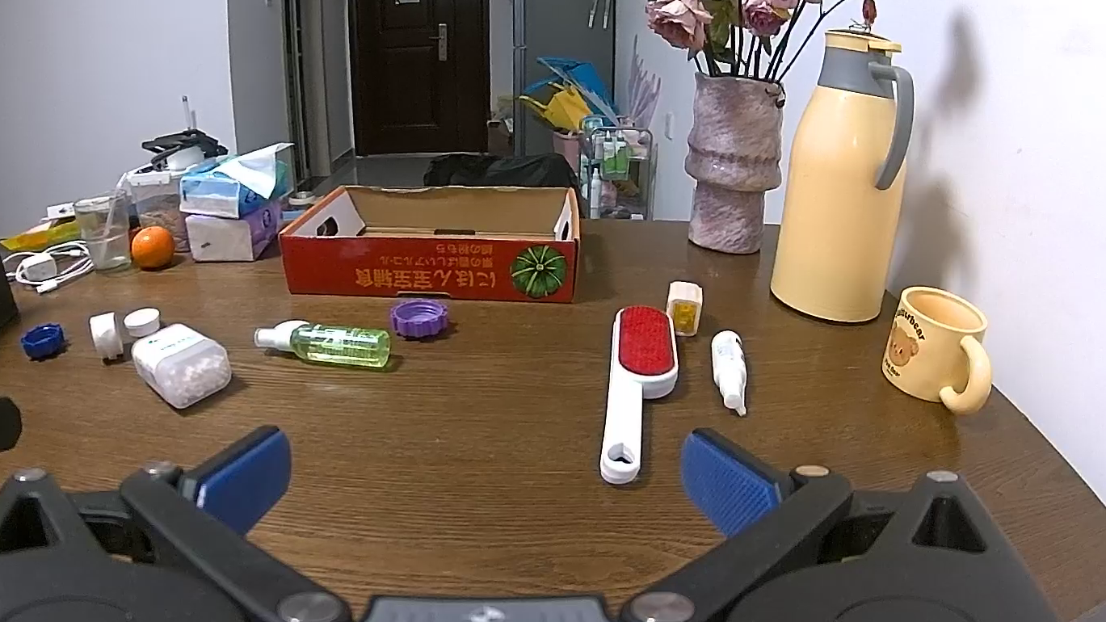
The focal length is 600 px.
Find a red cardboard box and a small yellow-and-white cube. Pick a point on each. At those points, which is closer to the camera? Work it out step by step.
Red cardboard box: at (431, 241), depth ≈ 64.0 cm
Small yellow-and-white cube: at (686, 306), depth ≈ 57.1 cm
Depths: 57.1 < 64.0
Closer: small yellow-and-white cube
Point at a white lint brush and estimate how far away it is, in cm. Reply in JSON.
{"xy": [637, 387], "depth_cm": 46.5}
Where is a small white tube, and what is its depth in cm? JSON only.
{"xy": [728, 360], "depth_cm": 49.1}
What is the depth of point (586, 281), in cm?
71.7
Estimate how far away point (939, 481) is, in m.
0.073
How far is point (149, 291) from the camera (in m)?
0.706
